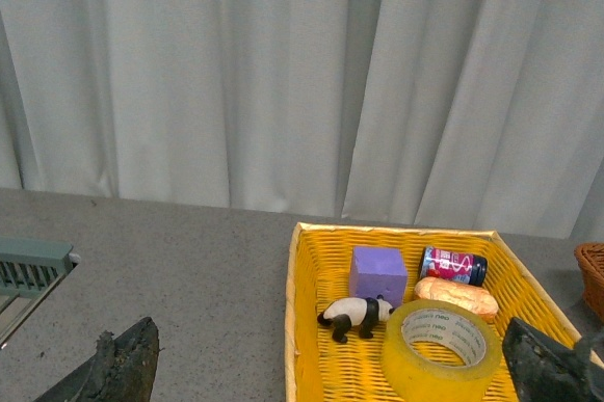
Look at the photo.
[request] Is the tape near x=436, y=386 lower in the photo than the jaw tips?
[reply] yes
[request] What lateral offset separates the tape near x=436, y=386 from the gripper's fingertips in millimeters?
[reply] right by 125
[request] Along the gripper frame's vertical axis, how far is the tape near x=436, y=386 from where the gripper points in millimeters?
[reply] down by 227
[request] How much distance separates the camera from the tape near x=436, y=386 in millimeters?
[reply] 379
